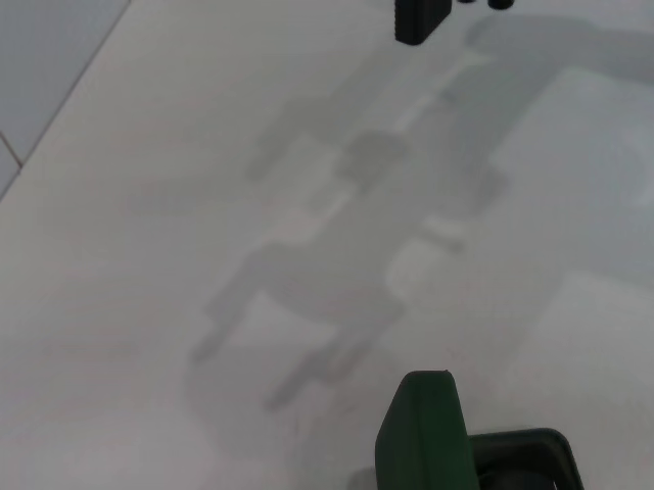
**Report the depth value at the spot at x=437, y=331.
1: 171 mm
2: 565 mm
3: 311 mm
4: 1028 mm**
3

**What's the depth of the spot at x=130, y=360 in this frame?
1: 527 mm
2: 198 mm
3: 323 mm
4: 121 mm**
3

**in the picture how much farther away the spot at x=214, y=279 is than the spot at x=295, y=470
1: 110 mm
2: 78 mm**
2

**Would you say the spot at x=321, y=265 lies more than 800 mm from where the camera is?
1: No
2: Yes**
1

**Give me the direct distance from the spot at x=437, y=331 to the spot at x=214, y=279.
1: 42 mm
2: 128 mm
3: 223 mm
4: 73 mm**
2

**Depth reading at the spot at x=261, y=284?
1: 345 mm
2: 114 mm
3: 164 mm
4: 238 mm**
1

